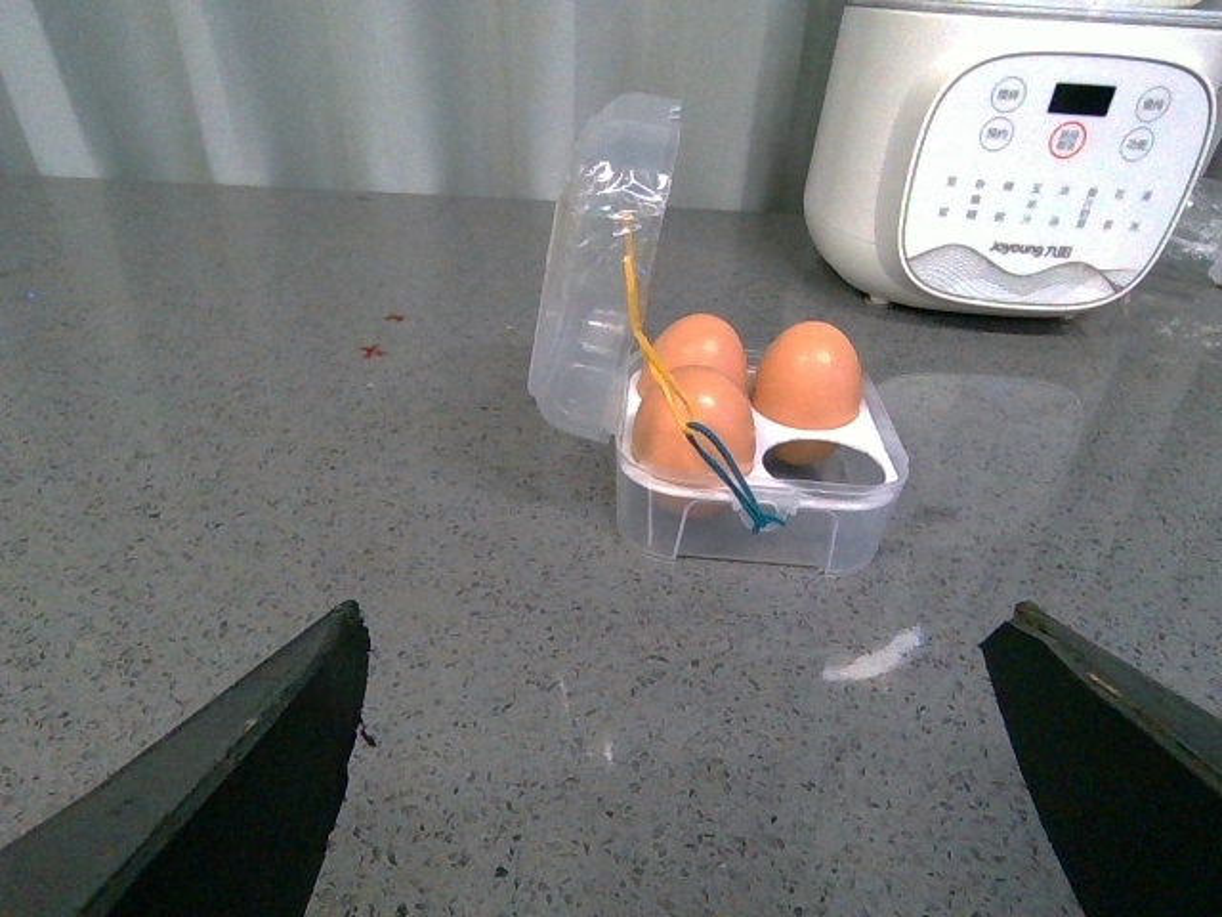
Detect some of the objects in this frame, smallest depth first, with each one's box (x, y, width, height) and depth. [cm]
- clear plastic egg container: [615, 371, 292, 204], 24.5 cm
- brown egg: [632, 365, 124, 122], 25.1 cm
- brown egg: [752, 321, 111, 143], 28.0 cm
- brown egg: [638, 313, 110, 82], 28.3 cm
- white rice cooker: [804, 0, 418, 315], 40.2 cm

